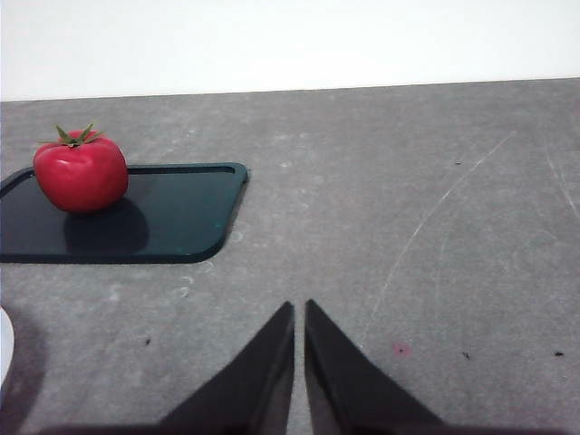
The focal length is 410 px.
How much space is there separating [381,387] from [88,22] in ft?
2.433

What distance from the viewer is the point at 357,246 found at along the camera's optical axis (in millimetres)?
330

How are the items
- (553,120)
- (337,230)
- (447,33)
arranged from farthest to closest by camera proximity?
(447,33) > (553,120) > (337,230)

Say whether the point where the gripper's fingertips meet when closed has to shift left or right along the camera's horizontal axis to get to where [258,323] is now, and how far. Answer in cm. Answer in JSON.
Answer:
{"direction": "left", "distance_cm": 2.6}

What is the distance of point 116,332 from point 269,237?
0.443 ft

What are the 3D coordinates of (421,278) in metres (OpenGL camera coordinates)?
(0.090, -0.045, -0.294)

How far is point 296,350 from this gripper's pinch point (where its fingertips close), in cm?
13.6

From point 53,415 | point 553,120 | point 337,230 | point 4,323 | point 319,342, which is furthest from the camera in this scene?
point 553,120

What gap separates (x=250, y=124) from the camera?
56.4 cm

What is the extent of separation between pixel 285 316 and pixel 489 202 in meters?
0.317

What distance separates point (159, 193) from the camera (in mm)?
414

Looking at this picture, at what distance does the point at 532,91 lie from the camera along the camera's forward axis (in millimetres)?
605

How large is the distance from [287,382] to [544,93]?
0.646 meters

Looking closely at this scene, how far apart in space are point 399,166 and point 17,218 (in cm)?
38.3

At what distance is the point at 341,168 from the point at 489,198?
0.149 m

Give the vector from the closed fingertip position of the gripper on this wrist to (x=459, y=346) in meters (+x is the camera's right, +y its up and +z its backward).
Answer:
(0.096, -0.048, -0.122)

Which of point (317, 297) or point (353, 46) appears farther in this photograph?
point (353, 46)

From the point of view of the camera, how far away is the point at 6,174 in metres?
0.480

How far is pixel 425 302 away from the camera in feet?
0.904

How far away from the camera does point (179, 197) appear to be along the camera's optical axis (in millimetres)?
406

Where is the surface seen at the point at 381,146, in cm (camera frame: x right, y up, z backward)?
(10.0, 8.3, -48.3)

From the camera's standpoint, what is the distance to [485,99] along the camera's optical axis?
591 millimetres

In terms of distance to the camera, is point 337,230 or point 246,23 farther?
point 246,23

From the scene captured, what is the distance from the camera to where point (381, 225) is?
35.2 centimetres

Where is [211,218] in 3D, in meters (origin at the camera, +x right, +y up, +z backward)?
(-0.077, -0.002, -0.368)

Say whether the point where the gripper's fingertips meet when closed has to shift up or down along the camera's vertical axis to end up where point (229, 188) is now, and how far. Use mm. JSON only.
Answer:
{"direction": "up", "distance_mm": 58}

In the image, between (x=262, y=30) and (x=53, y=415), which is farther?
(x=262, y=30)
